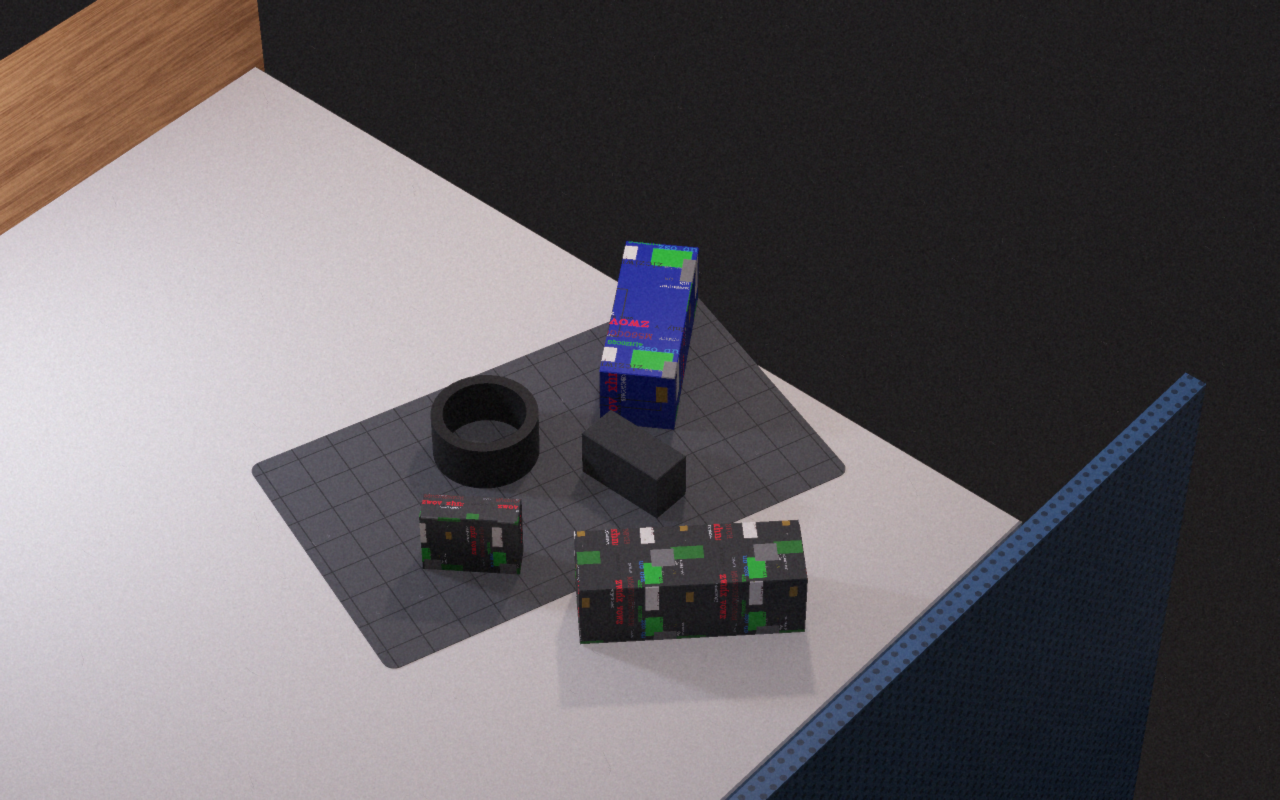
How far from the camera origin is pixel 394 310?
303.7cm

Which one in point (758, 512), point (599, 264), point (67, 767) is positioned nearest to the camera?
point (67, 767)

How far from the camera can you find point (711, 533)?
273.6cm

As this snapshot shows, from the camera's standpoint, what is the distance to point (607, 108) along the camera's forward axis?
438.7 centimetres

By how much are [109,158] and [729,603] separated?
2.864 ft

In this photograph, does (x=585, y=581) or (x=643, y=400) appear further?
(x=643, y=400)

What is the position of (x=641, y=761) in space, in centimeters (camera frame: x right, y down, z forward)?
(0.1, 30.1, 264.9)

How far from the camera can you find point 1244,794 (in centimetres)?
354.3

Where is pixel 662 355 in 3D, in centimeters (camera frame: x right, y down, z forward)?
(2.0, -4.0, 289.5)

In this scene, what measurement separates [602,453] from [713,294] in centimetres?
129.6

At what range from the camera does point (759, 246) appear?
4.19 m

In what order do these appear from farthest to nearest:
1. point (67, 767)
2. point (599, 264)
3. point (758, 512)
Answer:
point (599, 264), point (758, 512), point (67, 767)

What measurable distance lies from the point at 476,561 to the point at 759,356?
1.30m

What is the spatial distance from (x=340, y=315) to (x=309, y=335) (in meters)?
0.04

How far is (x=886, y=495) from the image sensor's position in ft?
9.40

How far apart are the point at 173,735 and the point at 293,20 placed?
2.03m

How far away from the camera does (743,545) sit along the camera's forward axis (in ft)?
8.95

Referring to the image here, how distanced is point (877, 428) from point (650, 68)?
760mm

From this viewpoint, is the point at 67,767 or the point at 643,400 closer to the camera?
the point at 67,767

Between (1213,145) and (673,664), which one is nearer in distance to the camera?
(673,664)

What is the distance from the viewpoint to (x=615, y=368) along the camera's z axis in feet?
9.46

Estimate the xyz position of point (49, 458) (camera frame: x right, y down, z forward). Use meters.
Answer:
(-0.537, 0.053, 2.898)

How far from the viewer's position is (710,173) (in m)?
4.29
